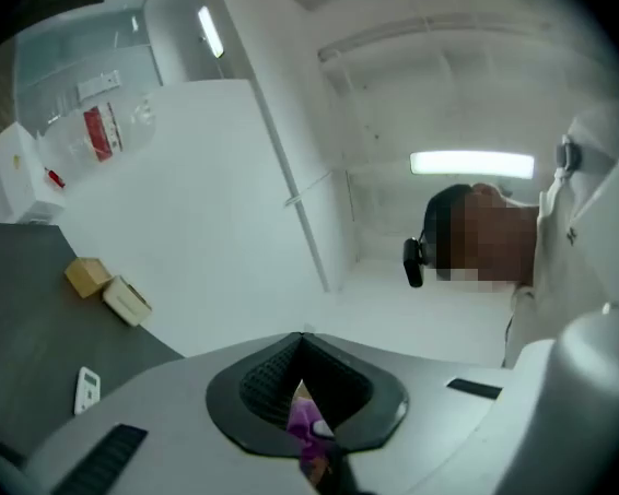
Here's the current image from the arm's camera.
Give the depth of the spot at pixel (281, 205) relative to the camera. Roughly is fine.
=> Around 1.3m.
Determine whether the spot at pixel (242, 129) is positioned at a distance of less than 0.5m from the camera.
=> Nope.
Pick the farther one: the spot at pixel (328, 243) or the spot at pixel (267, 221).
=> The spot at pixel (328, 243).
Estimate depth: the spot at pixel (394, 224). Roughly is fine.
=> Around 2.2m.
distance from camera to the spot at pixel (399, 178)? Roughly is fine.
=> Around 1.9m.
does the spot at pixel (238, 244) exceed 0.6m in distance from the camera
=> Yep.
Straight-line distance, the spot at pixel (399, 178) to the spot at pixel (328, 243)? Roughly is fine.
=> Around 1.2m.
